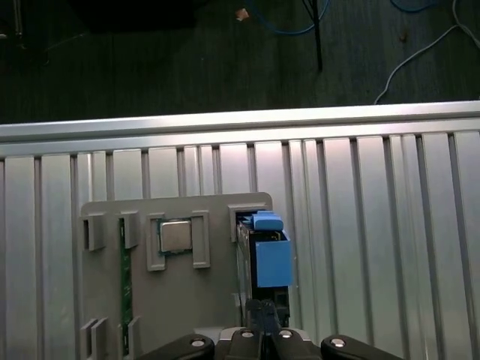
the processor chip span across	31 millimeters
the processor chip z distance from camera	303 millimeters
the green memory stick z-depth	289 millimeters
